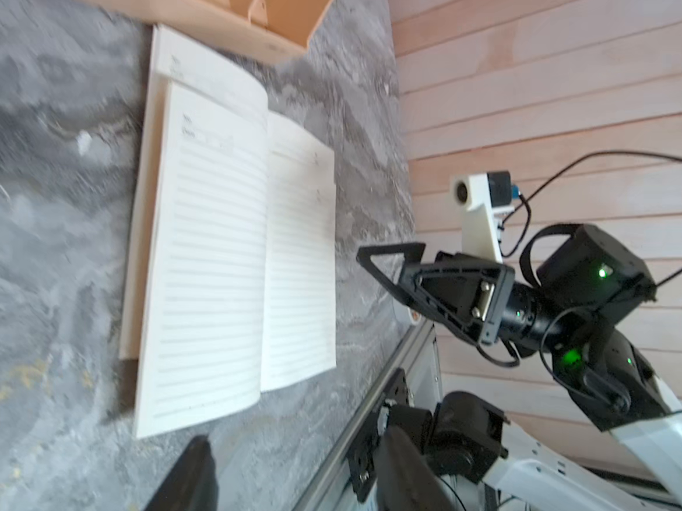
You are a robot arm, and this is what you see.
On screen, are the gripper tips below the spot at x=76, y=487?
no
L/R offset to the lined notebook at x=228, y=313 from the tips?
51 millimeters left
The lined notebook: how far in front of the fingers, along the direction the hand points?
165 millimeters
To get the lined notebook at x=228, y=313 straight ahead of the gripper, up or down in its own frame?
down
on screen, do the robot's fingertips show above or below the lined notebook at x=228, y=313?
below
